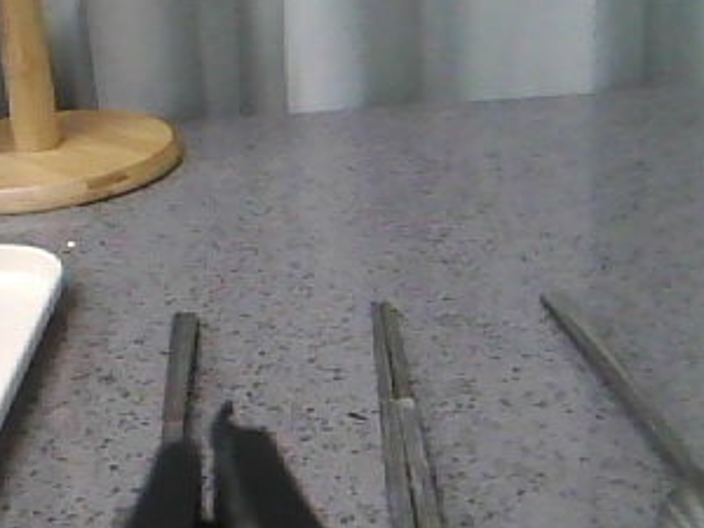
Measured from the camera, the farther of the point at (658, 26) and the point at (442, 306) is the point at (658, 26).
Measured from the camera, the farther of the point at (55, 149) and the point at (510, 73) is the point at (510, 73).
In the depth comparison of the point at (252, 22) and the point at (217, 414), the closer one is the point at (217, 414).
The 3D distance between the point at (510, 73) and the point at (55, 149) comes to 26.7 centimetres.
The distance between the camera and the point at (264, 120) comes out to 65.8 centimetres.
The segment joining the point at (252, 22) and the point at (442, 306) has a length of 30.3 centimetres.
